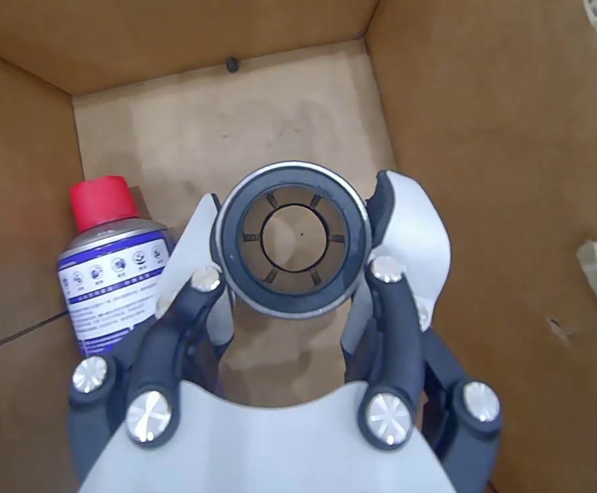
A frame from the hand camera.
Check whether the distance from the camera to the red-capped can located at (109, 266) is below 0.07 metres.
no
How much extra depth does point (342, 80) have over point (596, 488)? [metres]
0.100 metres
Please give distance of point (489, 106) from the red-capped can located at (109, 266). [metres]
0.186 metres
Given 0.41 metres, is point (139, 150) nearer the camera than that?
yes
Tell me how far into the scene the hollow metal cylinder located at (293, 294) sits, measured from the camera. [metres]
0.108 metres
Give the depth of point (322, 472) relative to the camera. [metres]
0.056 metres
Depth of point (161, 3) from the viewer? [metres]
0.134 metres
